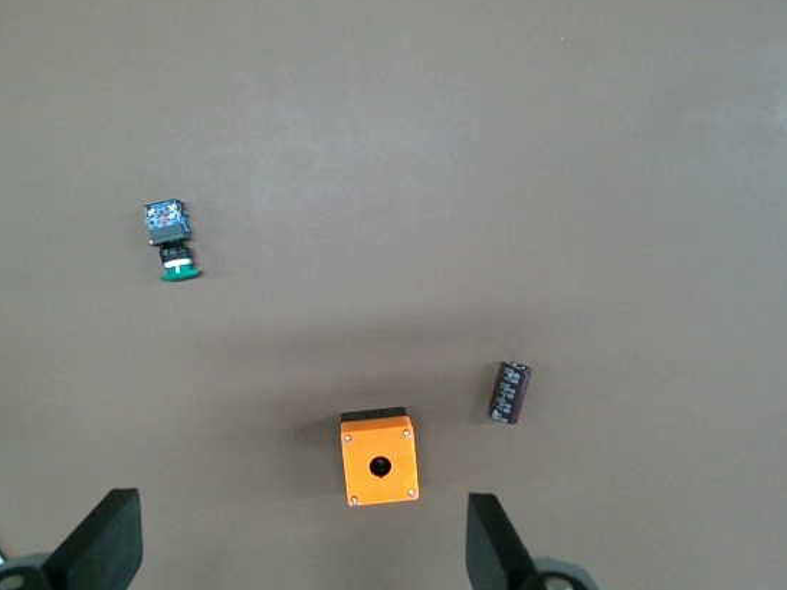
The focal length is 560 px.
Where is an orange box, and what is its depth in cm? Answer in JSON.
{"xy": [376, 438], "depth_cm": 55.4}
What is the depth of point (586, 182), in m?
0.579
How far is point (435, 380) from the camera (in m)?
0.606
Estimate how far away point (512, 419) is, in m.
0.585
